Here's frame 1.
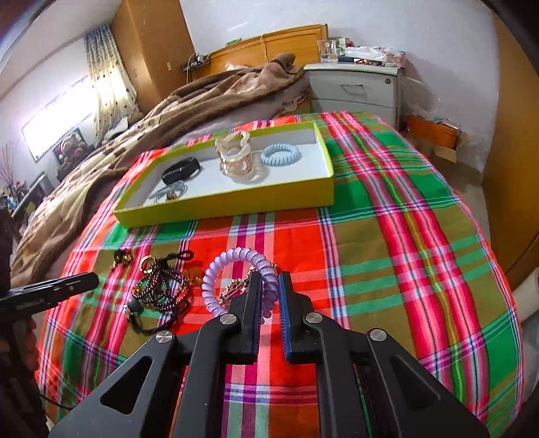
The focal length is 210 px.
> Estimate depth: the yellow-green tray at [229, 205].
20.0 cm
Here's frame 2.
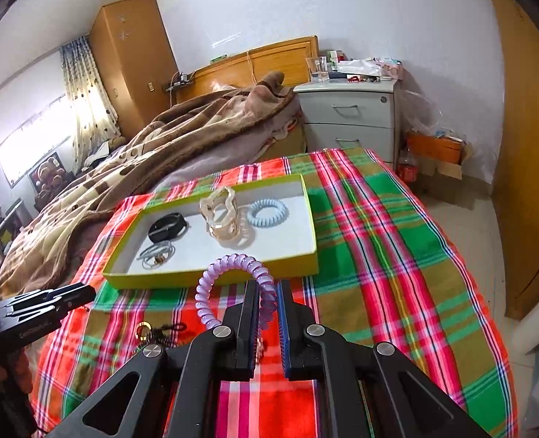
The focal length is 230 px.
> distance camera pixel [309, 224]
27.3 cm
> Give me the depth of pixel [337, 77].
82.6 cm
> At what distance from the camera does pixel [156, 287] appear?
23.8 cm
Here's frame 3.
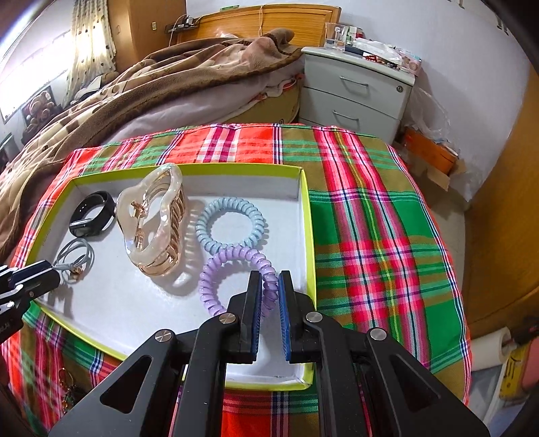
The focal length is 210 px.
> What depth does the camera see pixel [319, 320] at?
7.2 cm
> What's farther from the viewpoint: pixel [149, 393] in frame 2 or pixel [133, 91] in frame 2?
pixel [133, 91] in frame 2
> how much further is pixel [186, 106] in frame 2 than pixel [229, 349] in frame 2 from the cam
123.7 cm
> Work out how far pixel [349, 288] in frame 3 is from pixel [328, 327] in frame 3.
7.6 cm
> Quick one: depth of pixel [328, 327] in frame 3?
6.8 cm
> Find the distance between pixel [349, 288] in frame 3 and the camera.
13.4 cm
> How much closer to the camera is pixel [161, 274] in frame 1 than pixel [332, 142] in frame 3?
6.6 cm
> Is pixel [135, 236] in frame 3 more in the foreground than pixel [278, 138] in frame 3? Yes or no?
yes
